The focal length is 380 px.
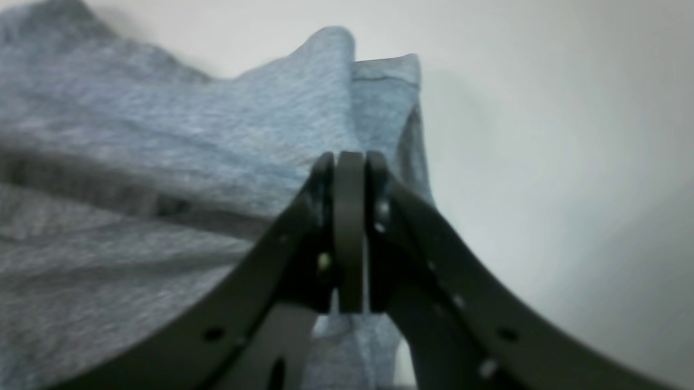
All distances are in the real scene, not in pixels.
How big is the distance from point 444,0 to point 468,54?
0.037 metres

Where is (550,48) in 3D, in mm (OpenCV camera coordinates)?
(144, -103, 254)

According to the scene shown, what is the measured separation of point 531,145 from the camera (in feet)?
0.815

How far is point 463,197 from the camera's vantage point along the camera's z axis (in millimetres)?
237

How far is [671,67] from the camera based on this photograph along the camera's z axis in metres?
0.269

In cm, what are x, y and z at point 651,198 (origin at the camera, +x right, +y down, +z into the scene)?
(22.9, 0.2, 26.3)

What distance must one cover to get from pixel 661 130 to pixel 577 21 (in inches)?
4.16

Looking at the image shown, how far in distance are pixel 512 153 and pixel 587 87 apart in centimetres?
8.1

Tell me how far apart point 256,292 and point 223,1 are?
200mm

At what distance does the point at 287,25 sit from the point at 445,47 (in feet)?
0.324

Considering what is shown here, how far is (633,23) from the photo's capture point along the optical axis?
26.6 centimetres

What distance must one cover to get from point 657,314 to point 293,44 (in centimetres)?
31.5

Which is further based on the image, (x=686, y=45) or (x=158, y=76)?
(x=686, y=45)

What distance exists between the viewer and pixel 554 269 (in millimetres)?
246

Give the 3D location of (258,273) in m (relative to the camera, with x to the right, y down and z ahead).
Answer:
(-0.017, 0.015, 0.073)

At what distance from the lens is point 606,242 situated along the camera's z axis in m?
0.255

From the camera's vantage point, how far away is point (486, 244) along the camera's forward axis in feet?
0.783

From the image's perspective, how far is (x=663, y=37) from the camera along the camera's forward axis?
10.59 inches

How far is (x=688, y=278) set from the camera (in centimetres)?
26.2
